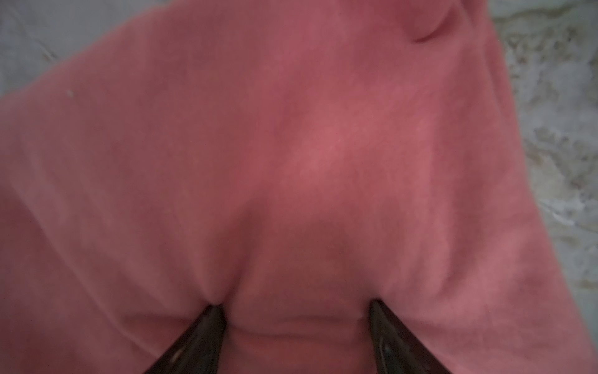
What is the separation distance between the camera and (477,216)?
8.2 centimetres

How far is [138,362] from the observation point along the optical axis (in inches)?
3.41

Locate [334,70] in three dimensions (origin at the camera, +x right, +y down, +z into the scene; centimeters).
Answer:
(1.4, -4.3, 7.6)

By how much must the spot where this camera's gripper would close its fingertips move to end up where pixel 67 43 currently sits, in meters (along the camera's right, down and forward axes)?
(-0.107, -0.118, 0.005)

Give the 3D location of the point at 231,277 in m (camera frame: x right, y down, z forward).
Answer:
(-0.027, 0.032, 0.087)

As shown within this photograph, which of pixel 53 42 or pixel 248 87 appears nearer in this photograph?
pixel 248 87

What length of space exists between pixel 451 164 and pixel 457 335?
0.213 ft

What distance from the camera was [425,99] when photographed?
3.10 inches

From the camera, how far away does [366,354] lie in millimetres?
90

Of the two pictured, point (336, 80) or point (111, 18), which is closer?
point (336, 80)

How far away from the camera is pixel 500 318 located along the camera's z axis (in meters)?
0.08

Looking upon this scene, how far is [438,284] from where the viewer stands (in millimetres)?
83

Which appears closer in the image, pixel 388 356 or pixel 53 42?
pixel 388 356

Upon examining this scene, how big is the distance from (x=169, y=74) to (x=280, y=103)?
4.5 centimetres

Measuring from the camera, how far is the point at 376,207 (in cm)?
8.1

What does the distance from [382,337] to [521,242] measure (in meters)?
0.07

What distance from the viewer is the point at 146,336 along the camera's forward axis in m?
0.09

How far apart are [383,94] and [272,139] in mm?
44

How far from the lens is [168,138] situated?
0.268ft

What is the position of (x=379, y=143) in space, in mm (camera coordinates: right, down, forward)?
(31, -18, 78)

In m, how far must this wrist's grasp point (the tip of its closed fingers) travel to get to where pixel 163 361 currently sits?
0.05

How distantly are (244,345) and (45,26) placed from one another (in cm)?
16.7

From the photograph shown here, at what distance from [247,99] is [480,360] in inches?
5.36

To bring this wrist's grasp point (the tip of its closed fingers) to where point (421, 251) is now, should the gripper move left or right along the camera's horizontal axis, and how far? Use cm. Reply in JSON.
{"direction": "right", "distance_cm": 5.1}
